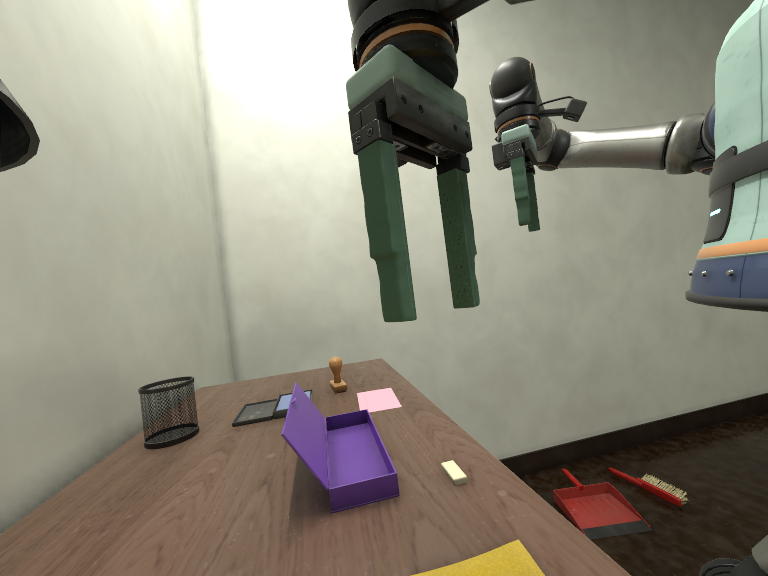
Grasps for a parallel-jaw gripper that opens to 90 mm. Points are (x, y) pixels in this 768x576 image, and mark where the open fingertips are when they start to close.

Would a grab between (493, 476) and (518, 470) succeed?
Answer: No

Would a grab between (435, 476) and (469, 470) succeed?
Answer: Yes

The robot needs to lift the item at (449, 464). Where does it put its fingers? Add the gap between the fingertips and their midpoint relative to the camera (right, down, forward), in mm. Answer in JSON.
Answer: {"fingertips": [[437, 479], [469, 471]], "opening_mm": 38, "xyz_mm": [77, 206, 348]}

